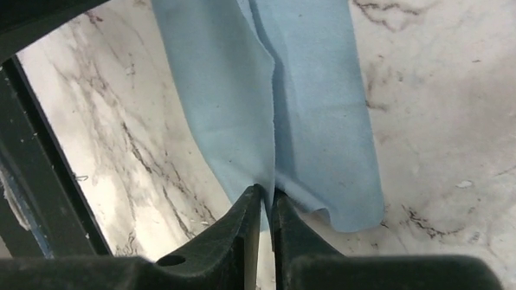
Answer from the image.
Please say distance from gripper finger tip until the light blue cloth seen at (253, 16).
7.4 cm.
